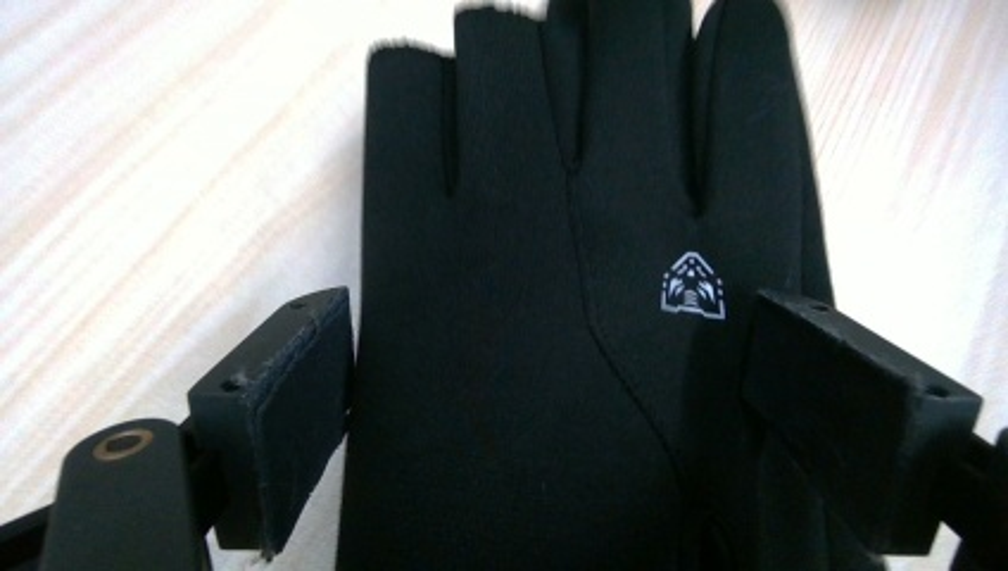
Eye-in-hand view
For it to be horizontally centred in the picture, the small white logo would have to travel to the left.
To get the glove at 593,203 to the position of the small white logo at 690,284, move it in camera terms 0.02 m to the right, 0.02 m down and 0.00 m back.
